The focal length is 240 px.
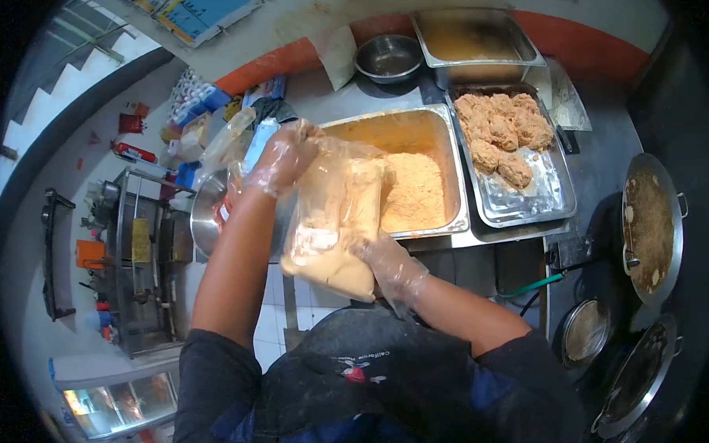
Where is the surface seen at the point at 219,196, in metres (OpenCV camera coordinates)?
(-0.436, -0.081, 0.694)

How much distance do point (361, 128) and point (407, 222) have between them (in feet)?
0.765

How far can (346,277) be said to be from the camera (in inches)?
12.81

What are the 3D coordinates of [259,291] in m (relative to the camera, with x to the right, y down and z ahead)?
(-0.138, 0.100, 0.320)

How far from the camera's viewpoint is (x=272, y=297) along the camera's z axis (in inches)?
61.62

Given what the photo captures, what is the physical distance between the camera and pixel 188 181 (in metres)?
1.924

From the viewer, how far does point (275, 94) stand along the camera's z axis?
2.347 feet

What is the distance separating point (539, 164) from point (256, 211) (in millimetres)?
638

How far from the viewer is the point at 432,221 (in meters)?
0.534

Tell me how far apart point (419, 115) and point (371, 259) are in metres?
0.330

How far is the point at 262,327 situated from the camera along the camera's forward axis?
1.594m

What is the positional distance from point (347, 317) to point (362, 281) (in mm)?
89

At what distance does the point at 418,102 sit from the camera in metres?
0.598

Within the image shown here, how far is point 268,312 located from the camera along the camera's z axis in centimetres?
157.0

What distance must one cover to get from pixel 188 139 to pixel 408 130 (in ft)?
7.120

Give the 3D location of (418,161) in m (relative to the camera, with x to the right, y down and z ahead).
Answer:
(0.152, -0.145, 0.555)

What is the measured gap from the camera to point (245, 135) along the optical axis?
69.7cm
